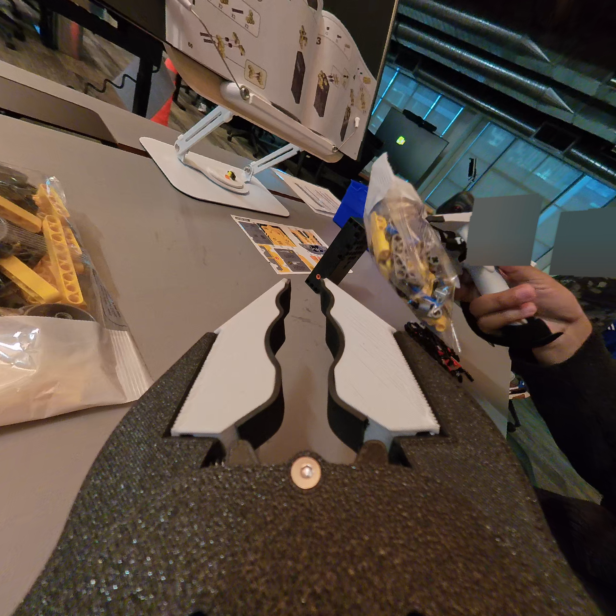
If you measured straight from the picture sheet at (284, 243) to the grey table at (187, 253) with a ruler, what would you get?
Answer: Approx. 17.3 centimeters
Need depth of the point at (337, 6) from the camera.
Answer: Approx. 33.6 centimeters
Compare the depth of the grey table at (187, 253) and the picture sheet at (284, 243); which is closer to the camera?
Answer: The grey table
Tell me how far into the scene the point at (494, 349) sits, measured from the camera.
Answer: Approx. 61.3 centimeters
